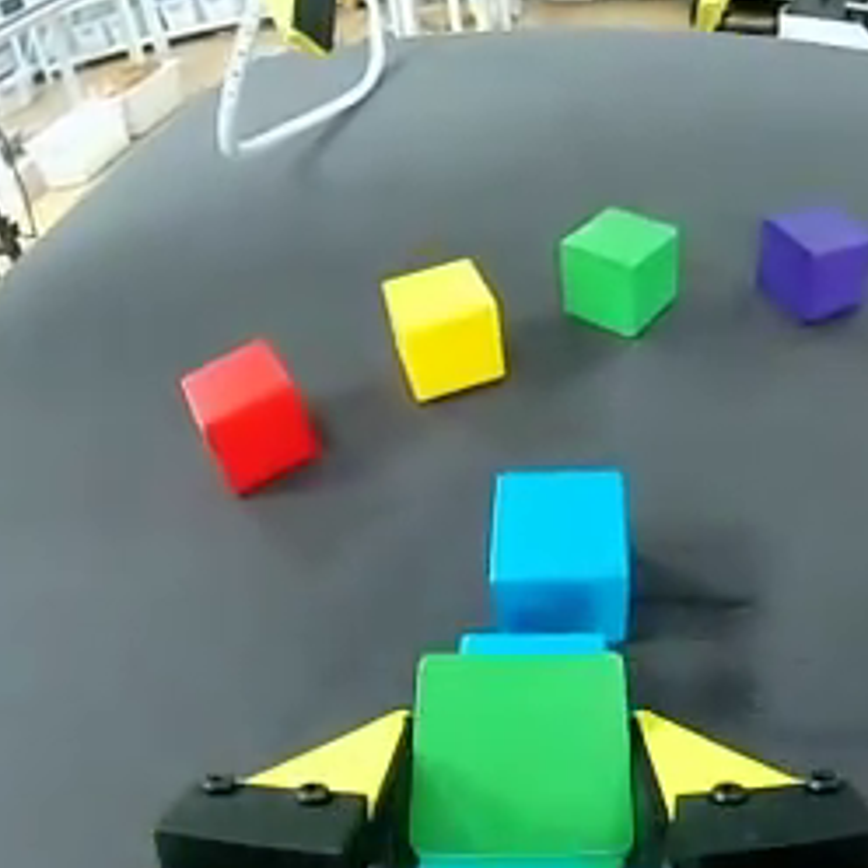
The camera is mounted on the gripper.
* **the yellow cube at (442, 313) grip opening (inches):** 1.3
